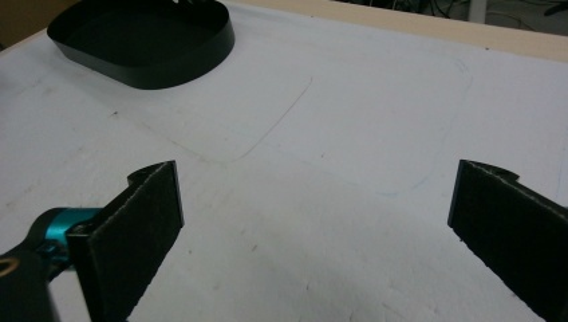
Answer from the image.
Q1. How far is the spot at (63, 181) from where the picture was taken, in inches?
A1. The depth is 9.9in.

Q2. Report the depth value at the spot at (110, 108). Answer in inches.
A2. Its depth is about 12.3in.

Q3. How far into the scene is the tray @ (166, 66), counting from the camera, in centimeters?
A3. I'd estimate 29.9cm.

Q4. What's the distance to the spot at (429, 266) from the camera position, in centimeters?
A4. About 16.6cm from the camera.

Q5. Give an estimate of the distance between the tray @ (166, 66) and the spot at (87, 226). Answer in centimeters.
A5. roughly 27.6cm

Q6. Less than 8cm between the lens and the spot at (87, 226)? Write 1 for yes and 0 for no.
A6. 1

